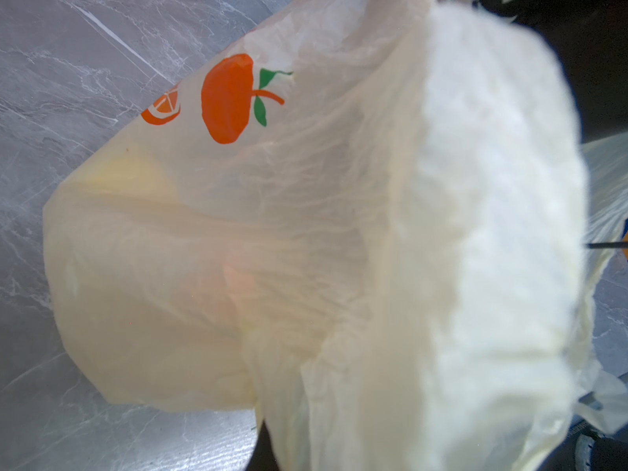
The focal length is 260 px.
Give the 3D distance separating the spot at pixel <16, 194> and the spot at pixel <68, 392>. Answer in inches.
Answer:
That's roughly 5.8 in.
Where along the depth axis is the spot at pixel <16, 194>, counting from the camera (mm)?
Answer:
The spot at pixel <16, 194> sits about 190 mm away.
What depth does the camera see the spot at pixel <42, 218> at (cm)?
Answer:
Depth: 19.3 cm.
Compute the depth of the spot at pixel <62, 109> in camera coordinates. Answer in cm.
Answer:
About 21.7 cm from the camera.
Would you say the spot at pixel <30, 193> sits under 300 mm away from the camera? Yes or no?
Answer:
yes
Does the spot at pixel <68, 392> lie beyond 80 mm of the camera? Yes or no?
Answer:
yes
